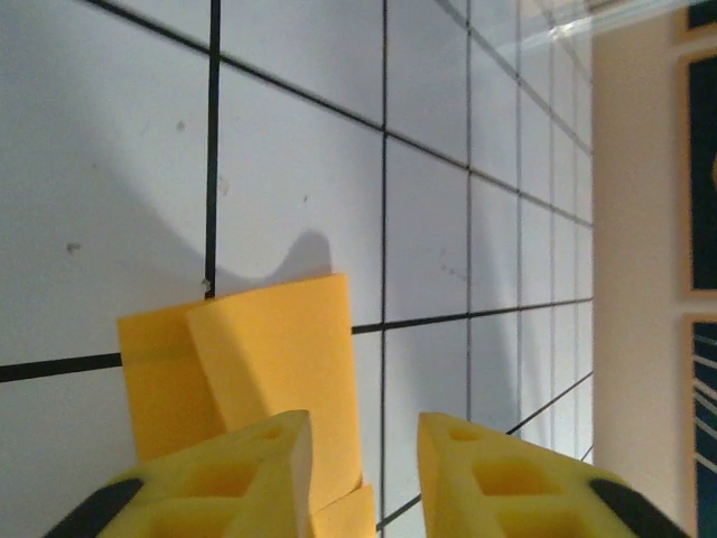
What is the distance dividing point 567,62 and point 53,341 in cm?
57.9

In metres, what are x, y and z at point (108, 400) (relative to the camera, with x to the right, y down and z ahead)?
(-0.070, 0.036, 0.123)

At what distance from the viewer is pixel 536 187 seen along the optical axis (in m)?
0.418

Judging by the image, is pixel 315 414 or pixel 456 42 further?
pixel 456 42

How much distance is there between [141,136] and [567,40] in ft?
1.787

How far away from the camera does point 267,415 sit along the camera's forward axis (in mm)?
166

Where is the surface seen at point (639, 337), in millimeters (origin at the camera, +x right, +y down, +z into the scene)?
(396, 93, 616)

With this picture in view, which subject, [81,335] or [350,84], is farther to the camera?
[350,84]

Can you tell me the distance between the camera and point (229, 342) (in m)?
0.154

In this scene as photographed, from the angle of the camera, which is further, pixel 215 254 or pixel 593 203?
pixel 593 203

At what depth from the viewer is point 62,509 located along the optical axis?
11.5 cm

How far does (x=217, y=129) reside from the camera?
0.497 feet

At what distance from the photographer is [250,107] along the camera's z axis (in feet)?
0.533

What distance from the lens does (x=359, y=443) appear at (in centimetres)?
20.8

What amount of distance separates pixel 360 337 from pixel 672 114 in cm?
63.3

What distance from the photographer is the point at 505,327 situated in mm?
356

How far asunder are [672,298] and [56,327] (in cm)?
70.0

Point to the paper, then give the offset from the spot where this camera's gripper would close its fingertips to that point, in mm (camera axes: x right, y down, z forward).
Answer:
(263, 359), offset (-36, -1, 72)
